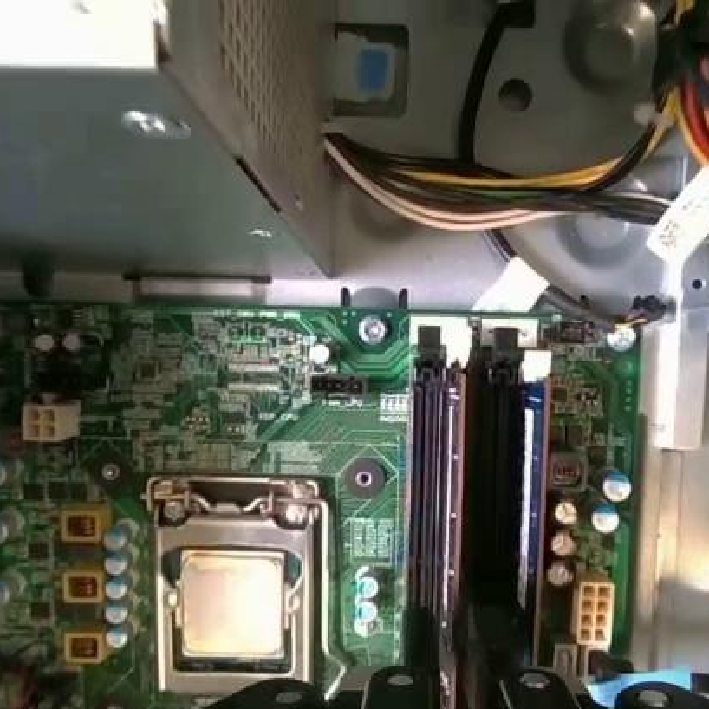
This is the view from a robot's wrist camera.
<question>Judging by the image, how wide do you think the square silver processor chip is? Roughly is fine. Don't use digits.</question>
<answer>three centimetres</answer>
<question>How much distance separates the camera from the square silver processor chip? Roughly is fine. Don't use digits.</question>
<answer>twenty centimetres</answer>
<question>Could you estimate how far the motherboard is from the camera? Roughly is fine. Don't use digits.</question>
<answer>twenty centimetres</answer>
